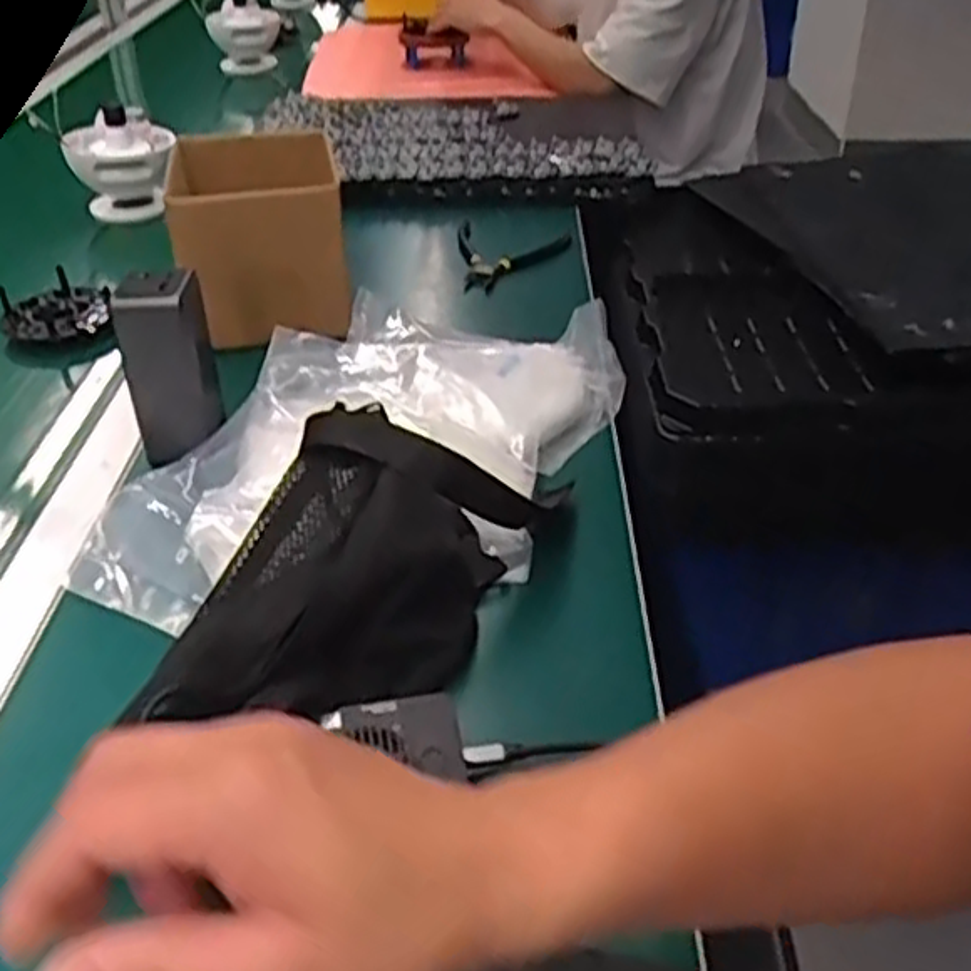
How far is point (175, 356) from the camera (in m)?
0.645
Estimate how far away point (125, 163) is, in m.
0.997
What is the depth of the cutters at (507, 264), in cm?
93.3
